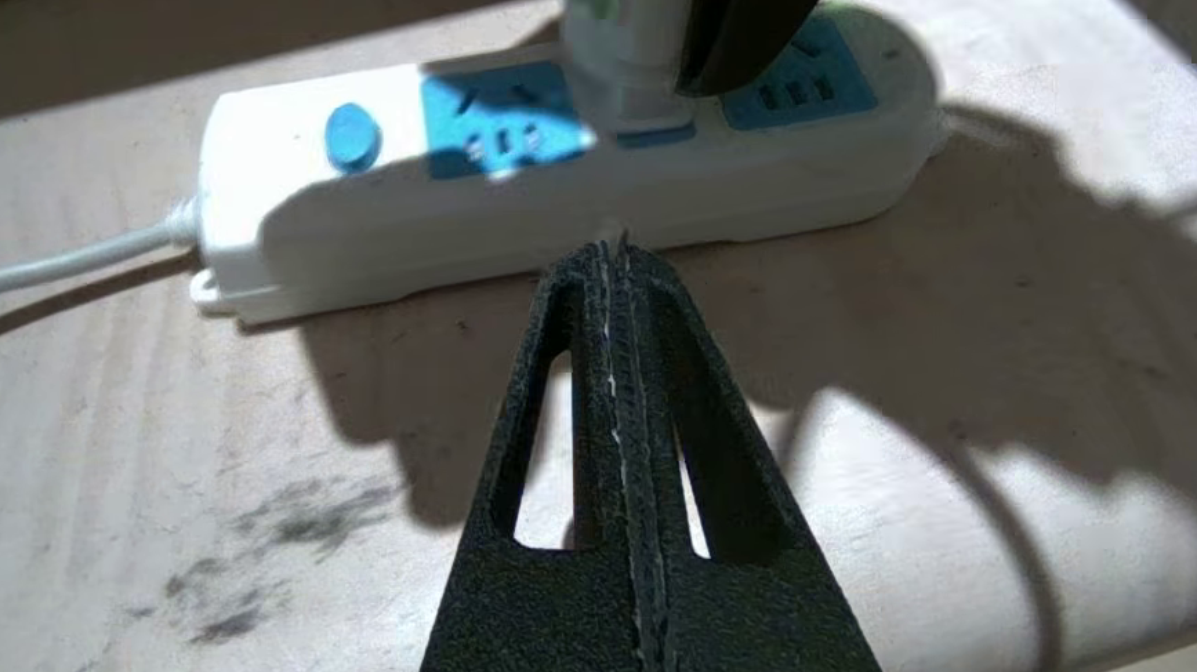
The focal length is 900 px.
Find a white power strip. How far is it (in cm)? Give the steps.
Position in the image: (402, 180)
Endpoints: (199, 215), (935, 93)
Apparent span = sqrt((935 - 199)**2 + (215 - 93)**2) = 746 px
True span ~ 15.6 cm
Distance = focal length * true span / apparent span = 900 * 15.6 / 746 = 18.8 cm
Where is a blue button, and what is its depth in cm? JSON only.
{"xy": [354, 134], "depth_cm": 19.1}
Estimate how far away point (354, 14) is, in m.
0.28
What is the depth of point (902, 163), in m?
0.19
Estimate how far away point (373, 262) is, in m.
0.19
